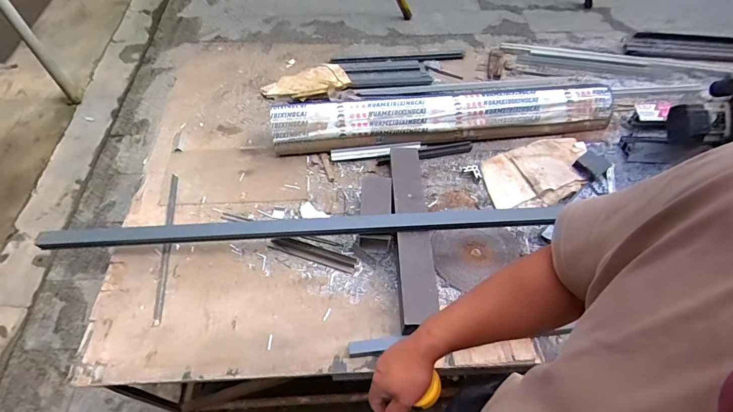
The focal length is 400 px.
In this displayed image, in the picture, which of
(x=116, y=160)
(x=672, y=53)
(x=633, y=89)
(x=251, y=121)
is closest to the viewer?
(x=251, y=121)

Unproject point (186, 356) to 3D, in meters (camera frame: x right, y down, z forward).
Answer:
(-0.390, 0.327, 0.861)

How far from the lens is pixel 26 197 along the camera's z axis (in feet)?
6.331

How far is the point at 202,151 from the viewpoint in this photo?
1217 mm

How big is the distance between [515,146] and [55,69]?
2.507 metres

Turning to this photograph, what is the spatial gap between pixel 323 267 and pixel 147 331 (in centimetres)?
42.4

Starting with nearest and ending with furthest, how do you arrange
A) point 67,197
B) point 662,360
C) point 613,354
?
point 662,360
point 613,354
point 67,197

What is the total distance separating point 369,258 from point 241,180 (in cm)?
44.7

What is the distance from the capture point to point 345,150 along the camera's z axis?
121.0cm

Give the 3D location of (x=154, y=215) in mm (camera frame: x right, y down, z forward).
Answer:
(-575, 27, 1074)

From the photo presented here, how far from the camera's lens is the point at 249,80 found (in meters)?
1.431

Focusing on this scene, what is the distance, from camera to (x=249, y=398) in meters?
1.270

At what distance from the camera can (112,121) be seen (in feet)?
7.655

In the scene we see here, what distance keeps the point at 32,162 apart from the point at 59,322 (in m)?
0.961

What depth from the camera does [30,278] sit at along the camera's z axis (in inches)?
67.19

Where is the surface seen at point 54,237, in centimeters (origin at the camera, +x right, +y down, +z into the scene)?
(-73.0, 7.5, 92.9)

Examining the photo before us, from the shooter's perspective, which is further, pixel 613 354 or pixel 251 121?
pixel 251 121

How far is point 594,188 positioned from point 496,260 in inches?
16.20

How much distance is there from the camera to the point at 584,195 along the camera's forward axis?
117.2 centimetres

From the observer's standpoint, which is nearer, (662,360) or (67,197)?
(662,360)

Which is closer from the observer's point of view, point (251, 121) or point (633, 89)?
point (251, 121)

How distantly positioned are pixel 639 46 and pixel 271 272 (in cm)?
169.1

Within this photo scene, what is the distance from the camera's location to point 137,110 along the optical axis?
95.55 inches
